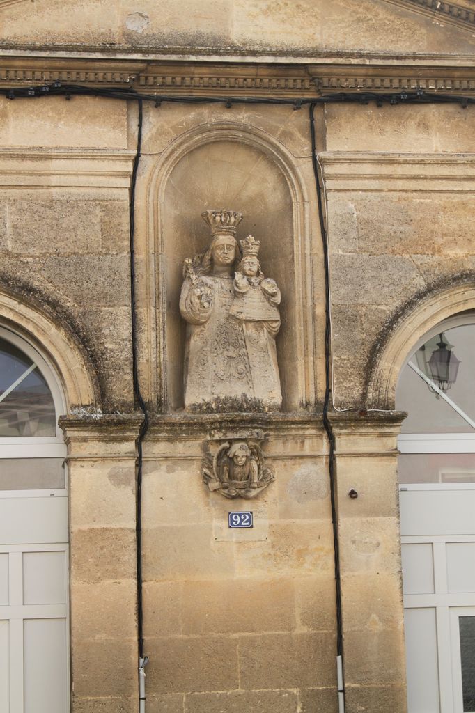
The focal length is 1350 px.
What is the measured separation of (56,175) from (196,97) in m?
1.31

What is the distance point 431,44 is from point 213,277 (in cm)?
265

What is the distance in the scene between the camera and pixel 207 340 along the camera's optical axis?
10.4 metres

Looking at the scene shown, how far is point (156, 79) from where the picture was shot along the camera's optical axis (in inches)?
420

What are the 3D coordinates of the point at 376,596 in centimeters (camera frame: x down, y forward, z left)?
(182, 1024, -105)

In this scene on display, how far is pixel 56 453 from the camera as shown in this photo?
10.5 m

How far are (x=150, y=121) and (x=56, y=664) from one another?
4.28 metres

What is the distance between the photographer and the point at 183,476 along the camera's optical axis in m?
10.3

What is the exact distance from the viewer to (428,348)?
1108 cm

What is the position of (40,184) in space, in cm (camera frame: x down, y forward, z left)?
(-134, 1046, 153)

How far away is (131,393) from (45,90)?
2458 mm

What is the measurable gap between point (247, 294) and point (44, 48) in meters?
2.46

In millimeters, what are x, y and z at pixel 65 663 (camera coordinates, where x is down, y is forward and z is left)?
(2316, 10164, 1293)

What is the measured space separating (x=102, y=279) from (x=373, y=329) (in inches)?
84.8

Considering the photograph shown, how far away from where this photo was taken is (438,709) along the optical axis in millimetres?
10539

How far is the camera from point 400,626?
10.2 metres

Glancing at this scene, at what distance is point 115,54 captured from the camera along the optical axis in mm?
10453

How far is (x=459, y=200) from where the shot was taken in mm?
10883
